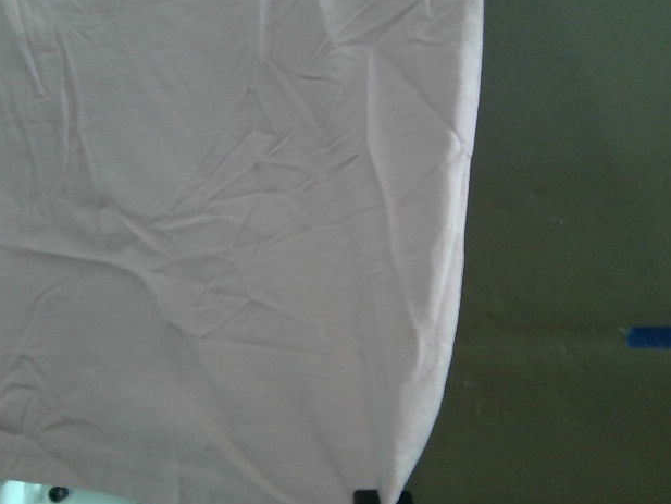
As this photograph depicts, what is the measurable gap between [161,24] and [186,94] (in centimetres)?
4.1

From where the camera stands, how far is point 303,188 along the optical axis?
25.4 centimetres

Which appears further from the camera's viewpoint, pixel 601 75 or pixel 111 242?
pixel 111 242

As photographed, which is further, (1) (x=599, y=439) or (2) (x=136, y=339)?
(2) (x=136, y=339)

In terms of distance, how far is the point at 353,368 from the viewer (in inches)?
8.56

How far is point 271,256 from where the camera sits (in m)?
0.256

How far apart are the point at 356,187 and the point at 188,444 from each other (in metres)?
0.150

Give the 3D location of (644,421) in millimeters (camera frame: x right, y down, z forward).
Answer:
(144, 79, 233)

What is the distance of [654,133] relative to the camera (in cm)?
22.5

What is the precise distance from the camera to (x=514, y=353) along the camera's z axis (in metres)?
0.245

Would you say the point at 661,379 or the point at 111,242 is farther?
the point at 111,242

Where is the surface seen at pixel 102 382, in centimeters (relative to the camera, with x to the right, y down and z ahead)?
(-12.6, 7.1, 27.5)

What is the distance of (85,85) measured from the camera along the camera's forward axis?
288mm

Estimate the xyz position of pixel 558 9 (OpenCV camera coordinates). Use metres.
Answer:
(0.103, -0.112, 0.230)

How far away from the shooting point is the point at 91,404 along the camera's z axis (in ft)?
0.894

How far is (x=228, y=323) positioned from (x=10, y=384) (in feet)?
0.449

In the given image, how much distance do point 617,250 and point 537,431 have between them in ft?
0.310

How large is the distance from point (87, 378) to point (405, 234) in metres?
0.194

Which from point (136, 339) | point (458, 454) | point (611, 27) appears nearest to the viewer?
point (611, 27)

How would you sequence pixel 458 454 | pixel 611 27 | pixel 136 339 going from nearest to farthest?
pixel 611 27 < pixel 458 454 < pixel 136 339

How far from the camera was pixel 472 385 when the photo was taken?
251 millimetres

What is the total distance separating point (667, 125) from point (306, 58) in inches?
6.78

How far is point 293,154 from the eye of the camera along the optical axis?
25.8cm
